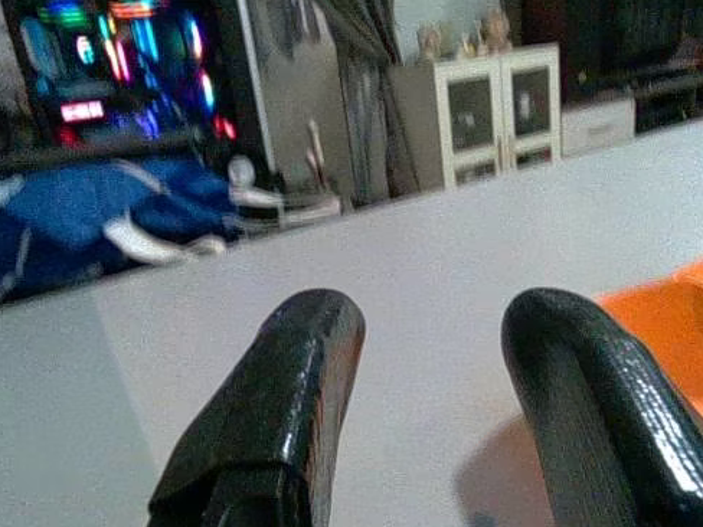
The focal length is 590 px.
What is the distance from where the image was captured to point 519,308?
97 millimetres

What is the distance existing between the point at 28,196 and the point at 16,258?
0.08 metres

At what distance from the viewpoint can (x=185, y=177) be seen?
2.961ft

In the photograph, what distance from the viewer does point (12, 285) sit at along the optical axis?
759mm

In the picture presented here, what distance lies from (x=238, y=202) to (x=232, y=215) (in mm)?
44

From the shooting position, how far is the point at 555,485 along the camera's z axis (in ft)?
0.27

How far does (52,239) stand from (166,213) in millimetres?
157

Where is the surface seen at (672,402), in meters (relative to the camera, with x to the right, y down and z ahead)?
(0.036, 0.015, 0.063)

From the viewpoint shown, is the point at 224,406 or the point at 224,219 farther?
the point at 224,219

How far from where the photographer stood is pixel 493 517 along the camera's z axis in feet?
0.89

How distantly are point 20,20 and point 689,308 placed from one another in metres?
1.22

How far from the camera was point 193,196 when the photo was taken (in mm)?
906

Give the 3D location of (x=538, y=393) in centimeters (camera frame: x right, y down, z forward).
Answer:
(2.8, 2.0, 8.7)

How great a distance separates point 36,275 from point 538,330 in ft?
2.62

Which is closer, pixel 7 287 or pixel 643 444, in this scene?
pixel 643 444

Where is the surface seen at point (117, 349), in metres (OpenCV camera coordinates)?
(-0.192, 0.071, 0.499)

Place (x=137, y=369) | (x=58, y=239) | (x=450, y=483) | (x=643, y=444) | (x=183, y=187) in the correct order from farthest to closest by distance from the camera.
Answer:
(x=183, y=187) > (x=58, y=239) > (x=137, y=369) > (x=450, y=483) > (x=643, y=444)

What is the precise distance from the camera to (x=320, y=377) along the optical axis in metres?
0.07

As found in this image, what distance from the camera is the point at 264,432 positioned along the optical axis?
2.51 inches

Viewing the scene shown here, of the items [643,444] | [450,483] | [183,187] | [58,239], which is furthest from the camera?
[183,187]

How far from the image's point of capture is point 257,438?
0.208 ft

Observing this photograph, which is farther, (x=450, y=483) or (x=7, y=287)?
(x=7, y=287)

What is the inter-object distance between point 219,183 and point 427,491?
2.429ft
